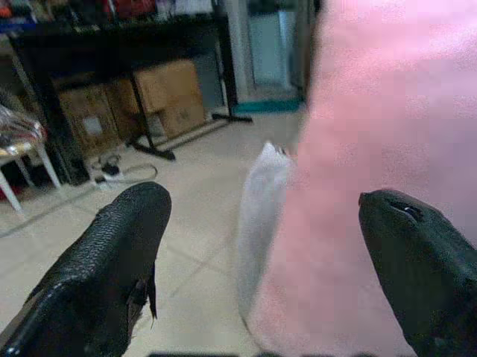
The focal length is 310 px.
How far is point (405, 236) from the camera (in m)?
0.08
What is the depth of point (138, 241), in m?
0.07
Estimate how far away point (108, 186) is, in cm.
139.8
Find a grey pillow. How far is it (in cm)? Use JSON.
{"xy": [261, 216], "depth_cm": 55.6}
